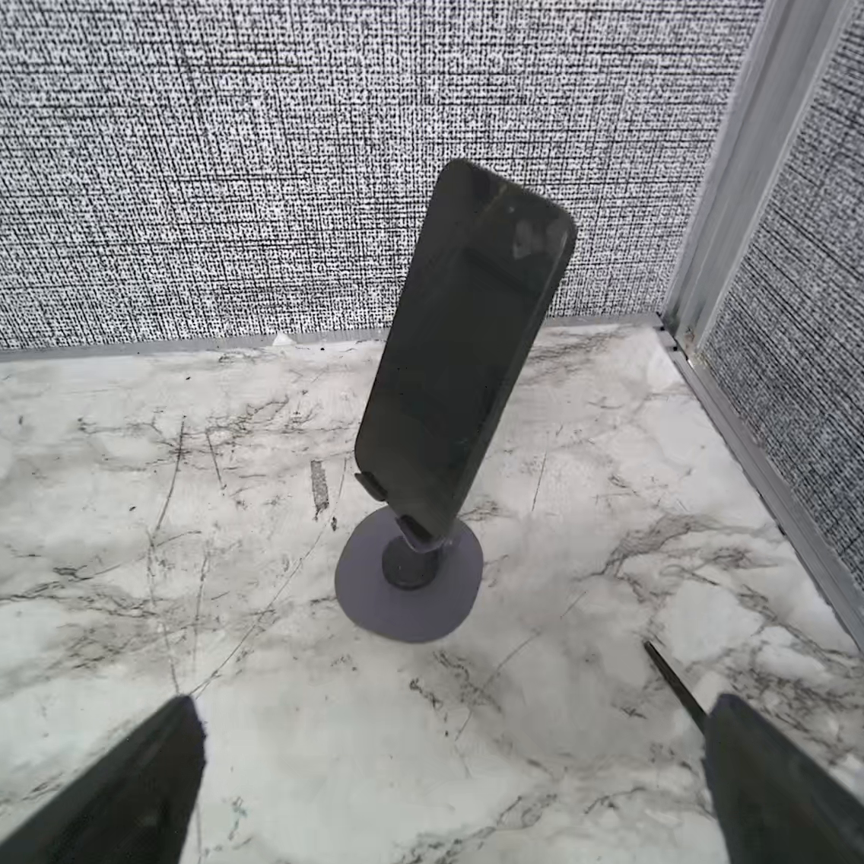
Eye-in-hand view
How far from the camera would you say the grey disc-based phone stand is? 283 mm.
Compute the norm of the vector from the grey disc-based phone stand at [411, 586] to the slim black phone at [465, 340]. 139 mm.
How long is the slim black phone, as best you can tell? 145 mm.
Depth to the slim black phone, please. 209 mm.
